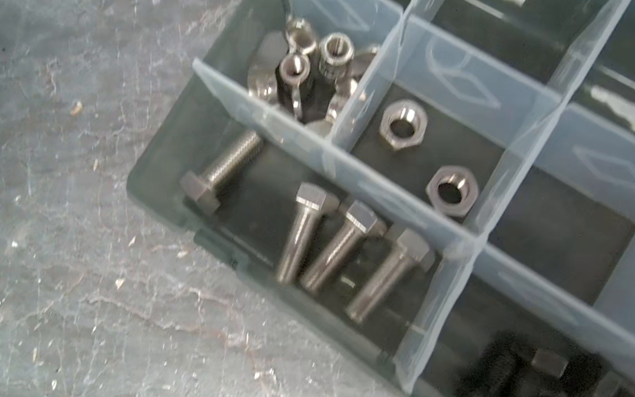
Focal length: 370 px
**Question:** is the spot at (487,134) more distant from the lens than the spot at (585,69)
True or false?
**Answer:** True

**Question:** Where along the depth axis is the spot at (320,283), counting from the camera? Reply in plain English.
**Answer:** About 19.1 cm.

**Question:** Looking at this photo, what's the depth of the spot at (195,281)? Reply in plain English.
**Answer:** 21.3 cm or so.

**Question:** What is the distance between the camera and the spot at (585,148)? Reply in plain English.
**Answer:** About 17.1 cm.

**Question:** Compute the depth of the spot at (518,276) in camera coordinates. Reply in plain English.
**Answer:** 15.0 cm or so.

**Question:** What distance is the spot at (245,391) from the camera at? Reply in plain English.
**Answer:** 19.7 cm from the camera.

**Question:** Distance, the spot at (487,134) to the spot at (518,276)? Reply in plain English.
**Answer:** Roughly 8.6 cm in a straight line.

